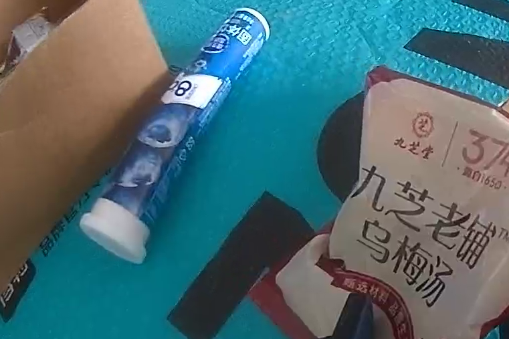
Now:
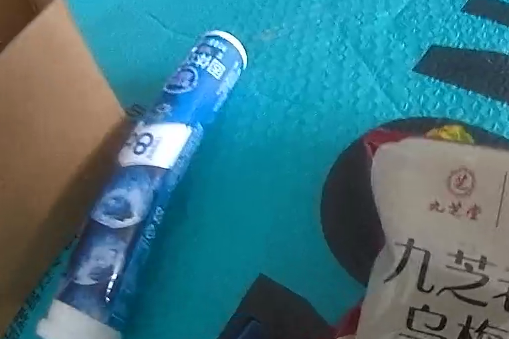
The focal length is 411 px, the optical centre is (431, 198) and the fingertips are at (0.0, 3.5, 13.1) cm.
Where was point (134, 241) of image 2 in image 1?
[169, 160]
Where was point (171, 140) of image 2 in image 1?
[205, 87]
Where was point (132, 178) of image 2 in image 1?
[171, 112]
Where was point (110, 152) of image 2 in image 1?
[153, 95]
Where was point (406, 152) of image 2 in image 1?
[384, 93]
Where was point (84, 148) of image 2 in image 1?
[131, 93]
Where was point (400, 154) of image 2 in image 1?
[380, 94]
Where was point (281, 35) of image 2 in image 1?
[299, 15]
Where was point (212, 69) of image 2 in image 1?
[241, 37]
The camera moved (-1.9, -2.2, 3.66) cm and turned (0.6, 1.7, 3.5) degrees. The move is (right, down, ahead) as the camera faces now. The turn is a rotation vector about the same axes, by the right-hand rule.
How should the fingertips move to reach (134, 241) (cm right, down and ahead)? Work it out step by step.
In image 1: (169, 160)
Lens distortion: too large to triangulate
Estimated depth ≈ 10.9 cm
Right of the camera ≈ -9.8 cm
Down from the camera ≈ 1.4 cm
Offset = (right, down, depth) - fingertips = (-9.8, 1.4, 10.9) - (0.0, 3.5, 13.1) = (-9.8, -2.1, -2.2) cm
Is that point where the fingertips would close? no
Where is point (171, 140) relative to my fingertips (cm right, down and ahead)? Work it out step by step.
In image 1: (205, 87)
Lens distortion: too large to triangulate
Estimated depth ≈ 12.8 cm
Right of the camera ≈ -9.6 cm
Down from the camera ≈ -2.2 cm
Offset = (right, down, depth) - fingertips = (-9.6, -2.2, 12.8) - (0.0, 3.5, 13.1) = (-9.6, -5.7, -0.3) cm
Is that point where the fingertips would close? no
